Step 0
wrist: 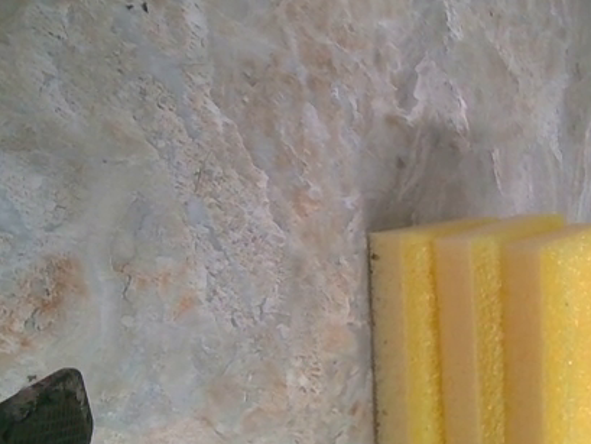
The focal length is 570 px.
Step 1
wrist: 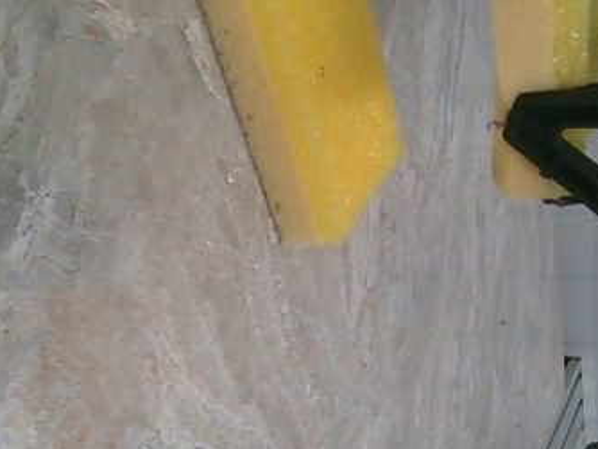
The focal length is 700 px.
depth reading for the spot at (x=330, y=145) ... 22.3 centimeters
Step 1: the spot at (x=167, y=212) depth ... 18.7 centimeters
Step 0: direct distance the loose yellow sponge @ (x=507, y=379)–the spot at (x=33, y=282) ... 14.7 centimeters
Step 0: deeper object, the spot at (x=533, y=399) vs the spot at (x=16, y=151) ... The spot at (x=533, y=399)
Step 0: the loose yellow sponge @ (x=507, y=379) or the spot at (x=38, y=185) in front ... The spot at (x=38, y=185)
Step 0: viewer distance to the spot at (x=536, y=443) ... 18.3 centimeters
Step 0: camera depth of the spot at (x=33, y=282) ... 13.2 centimeters
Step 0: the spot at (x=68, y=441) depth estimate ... 9.5 centimeters
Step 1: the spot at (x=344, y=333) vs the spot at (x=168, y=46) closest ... The spot at (x=168, y=46)
